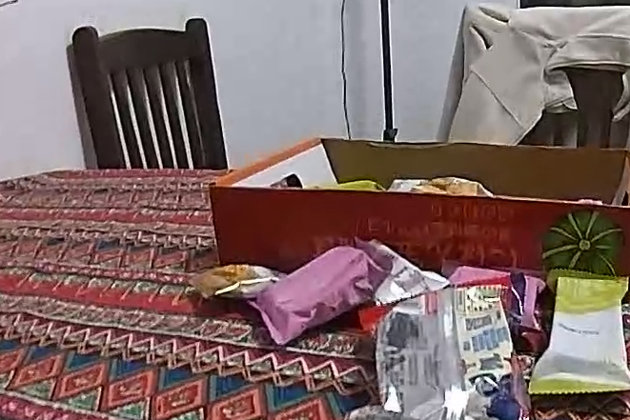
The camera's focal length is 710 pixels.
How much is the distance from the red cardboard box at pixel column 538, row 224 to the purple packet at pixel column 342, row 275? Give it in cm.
13.8 centimetres
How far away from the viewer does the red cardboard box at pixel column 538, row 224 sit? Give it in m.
0.471 metres
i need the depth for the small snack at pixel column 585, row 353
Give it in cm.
36.2 centimetres
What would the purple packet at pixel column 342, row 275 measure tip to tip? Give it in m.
0.080 metres
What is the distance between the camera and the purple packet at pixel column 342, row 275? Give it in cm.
45.1 centimetres
